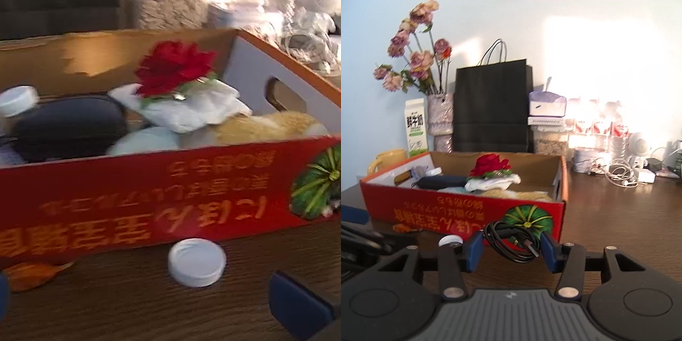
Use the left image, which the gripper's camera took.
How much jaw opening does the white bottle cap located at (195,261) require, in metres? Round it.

Roughly 0.03 metres

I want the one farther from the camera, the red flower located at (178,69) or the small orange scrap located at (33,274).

The red flower

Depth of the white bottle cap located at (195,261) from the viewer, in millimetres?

Roughly 216 millimetres

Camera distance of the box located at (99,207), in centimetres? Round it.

Roughly 20 centimetres

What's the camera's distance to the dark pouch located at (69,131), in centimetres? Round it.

Roughly 23 centimetres

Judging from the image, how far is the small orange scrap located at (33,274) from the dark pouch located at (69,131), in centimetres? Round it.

Roughly 8 centimetres

